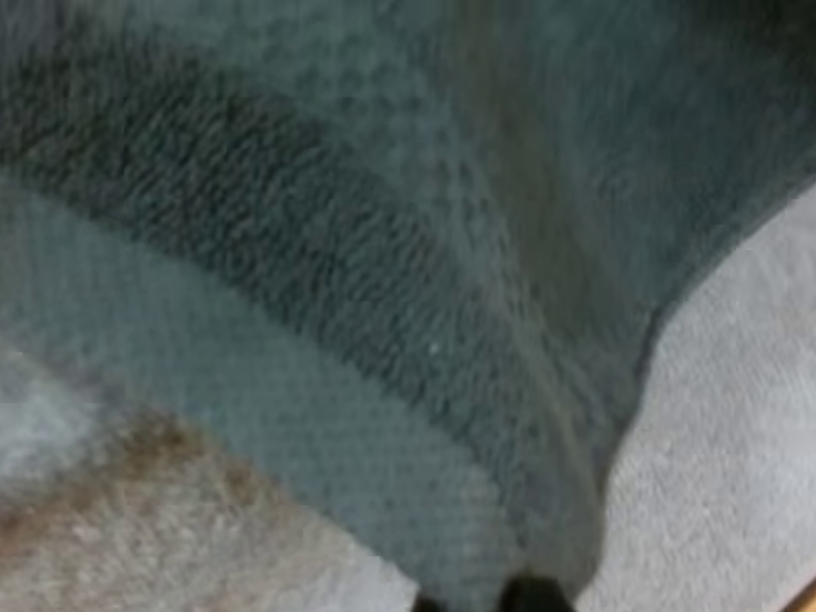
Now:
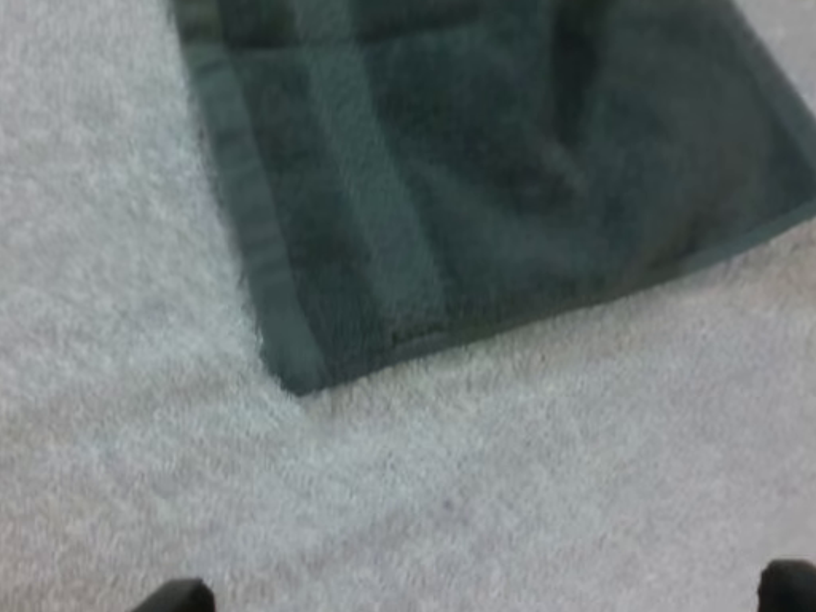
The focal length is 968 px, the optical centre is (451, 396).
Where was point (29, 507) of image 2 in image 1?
out of view
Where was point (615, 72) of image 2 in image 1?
out of view
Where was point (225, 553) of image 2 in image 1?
out of view
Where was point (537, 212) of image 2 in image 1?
out of view
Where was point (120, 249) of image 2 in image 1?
out of view
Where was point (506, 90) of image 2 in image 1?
out of view
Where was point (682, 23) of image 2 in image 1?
out of view
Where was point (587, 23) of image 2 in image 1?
out of view
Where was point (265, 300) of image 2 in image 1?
out of view
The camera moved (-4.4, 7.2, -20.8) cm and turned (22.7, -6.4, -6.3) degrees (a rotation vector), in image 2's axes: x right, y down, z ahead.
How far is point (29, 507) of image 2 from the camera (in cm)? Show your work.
Same point in image 1: out of view, so can't triangulate
Depth by eye ≈ 31.7 cm
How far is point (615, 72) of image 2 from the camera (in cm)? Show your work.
Same point in image 1: out of view, so can't triangulate
Depth by eye ≈ 43.4 cm
